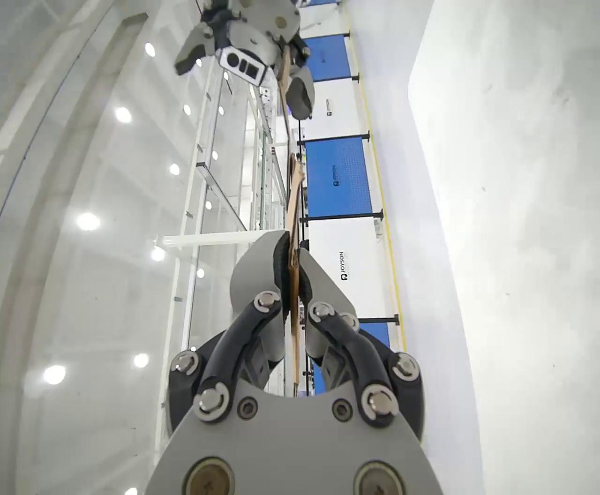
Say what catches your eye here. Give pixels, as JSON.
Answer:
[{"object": "carton", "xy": [293, 211]}]

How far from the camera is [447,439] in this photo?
5.019ft

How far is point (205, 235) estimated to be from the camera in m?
3.425

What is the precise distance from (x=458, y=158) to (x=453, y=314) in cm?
146.9

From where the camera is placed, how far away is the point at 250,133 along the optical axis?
6.825m

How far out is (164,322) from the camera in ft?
14.028

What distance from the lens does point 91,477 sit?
2783 mm

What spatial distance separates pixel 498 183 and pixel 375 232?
279.3 centimetres

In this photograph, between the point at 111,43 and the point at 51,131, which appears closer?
the point at 51,131

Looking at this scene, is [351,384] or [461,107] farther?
[461,107]

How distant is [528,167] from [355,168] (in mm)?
3312

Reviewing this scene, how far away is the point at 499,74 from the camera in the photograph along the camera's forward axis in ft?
0.982

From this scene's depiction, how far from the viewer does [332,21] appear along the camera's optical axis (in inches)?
159.56

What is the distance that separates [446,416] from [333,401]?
2221 mm

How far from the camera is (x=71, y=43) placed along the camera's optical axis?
354.9 cm

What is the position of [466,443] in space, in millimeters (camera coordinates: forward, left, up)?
(1306, -1118, -1214)

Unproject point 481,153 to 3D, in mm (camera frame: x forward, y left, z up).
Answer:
(364, -324, 171)

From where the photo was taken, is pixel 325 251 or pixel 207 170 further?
pixel 207 170
